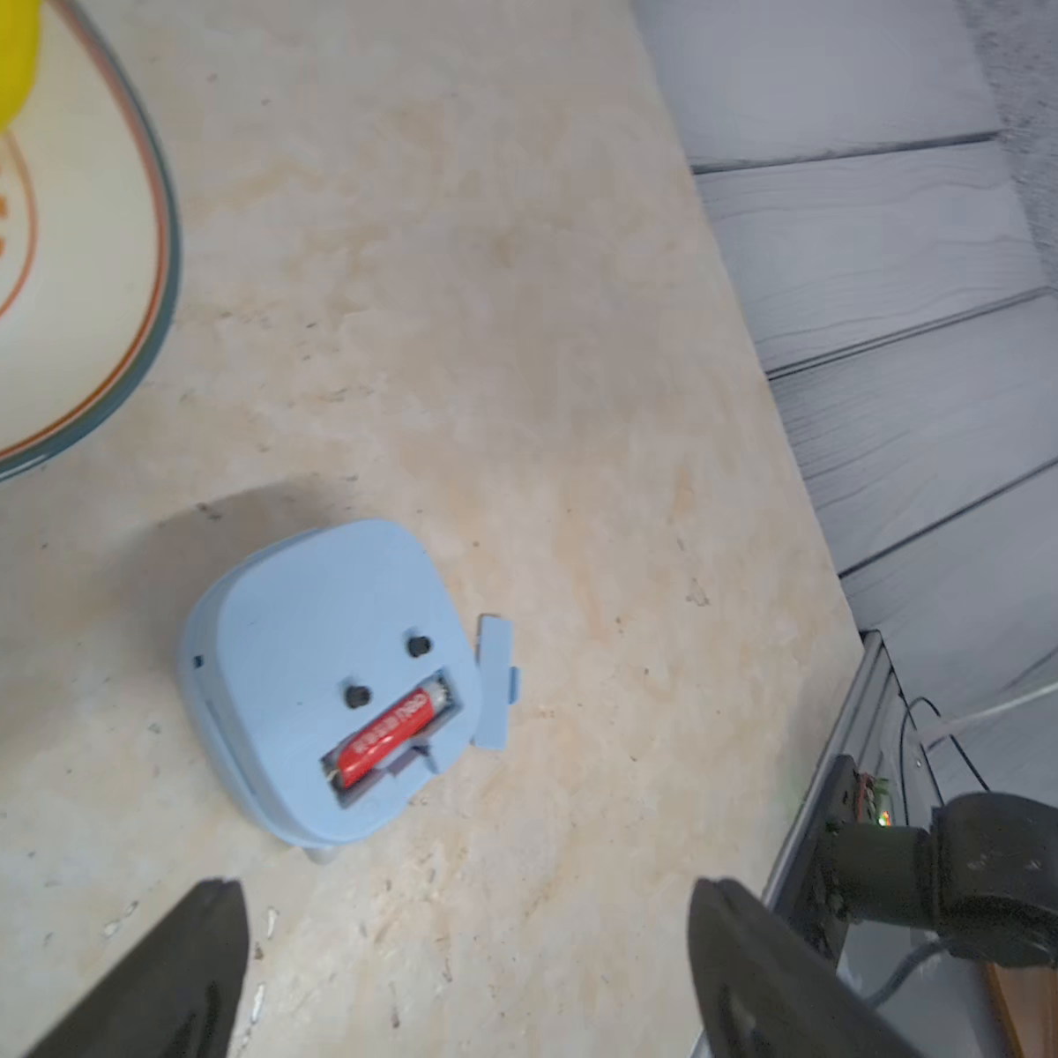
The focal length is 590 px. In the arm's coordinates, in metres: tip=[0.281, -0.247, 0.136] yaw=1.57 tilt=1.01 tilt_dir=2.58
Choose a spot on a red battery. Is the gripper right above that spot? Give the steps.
Red battery: pixel (393, 727)
Going straight down, the gripper lands at: (195, 840)
Gap right in the picture ≈ 0.048 m
Gap up in the picture ≈ 0.031 m
Picture right, in the arm's axes = (cos(yaw), sin(yaw)) = (cos(1.57), sin(1.57)) = (0.001, 1.000)
Picture up, in the arm's axes = (-sin(yaw), cos(yaw)) = (-1.000, 0.001)
Move = gap right × picture right + gap up × picture up = 0.048 × (0.001, 1.000) + 0.031 × (-1.000, 0.001) = (-0.031, 0.048) m
Goal = tip + move = (0.281, -0.247) + (-0.031, 0.048) = (0.250, -0.199) m
Length of the move = √((-0.031)² + 0.048²) = 0.057 m
Lined up (within 0.02 m)? 0.057 ≥ 0.02, so no
